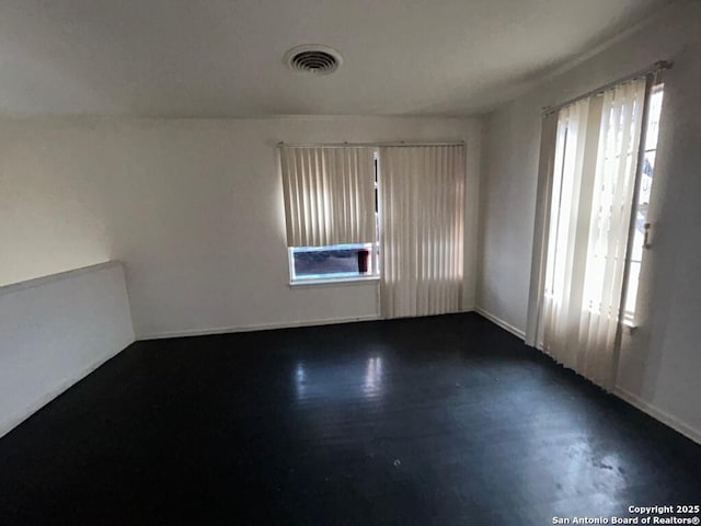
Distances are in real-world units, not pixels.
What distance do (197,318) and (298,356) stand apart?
1412 mm

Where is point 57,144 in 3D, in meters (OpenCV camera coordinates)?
(-2.90, -1.18, 3.02)

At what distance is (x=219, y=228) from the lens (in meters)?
3.37

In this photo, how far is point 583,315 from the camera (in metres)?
2.30

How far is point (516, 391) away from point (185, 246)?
342cm

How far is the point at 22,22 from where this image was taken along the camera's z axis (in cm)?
157

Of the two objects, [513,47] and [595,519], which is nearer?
[595,519]

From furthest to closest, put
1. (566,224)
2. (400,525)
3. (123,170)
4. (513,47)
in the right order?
1. (123,170)
2. (566,224)
3. (513,47)
4. (400,525)

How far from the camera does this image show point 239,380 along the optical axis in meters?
2.53

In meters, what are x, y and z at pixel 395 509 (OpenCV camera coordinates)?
(0.21, 1.12, 1.39)

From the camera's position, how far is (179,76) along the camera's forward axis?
2.21 meters

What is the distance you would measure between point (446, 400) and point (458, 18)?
2.39 m

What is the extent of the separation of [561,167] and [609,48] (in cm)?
79

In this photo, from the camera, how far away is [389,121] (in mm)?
3416

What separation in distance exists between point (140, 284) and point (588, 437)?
4080 mm

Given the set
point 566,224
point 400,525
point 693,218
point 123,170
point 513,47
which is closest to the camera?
point 400,525

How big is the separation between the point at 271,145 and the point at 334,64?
1.39 meters

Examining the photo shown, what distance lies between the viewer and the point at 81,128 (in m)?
3.03

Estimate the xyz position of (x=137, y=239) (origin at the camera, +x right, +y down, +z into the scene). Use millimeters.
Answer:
(-2286, -253, 3270)

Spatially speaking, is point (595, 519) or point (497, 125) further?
point (497, 125)

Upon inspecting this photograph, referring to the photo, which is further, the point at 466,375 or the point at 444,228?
the point at 444,228

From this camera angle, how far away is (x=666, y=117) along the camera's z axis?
1750mm

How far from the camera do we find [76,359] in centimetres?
260
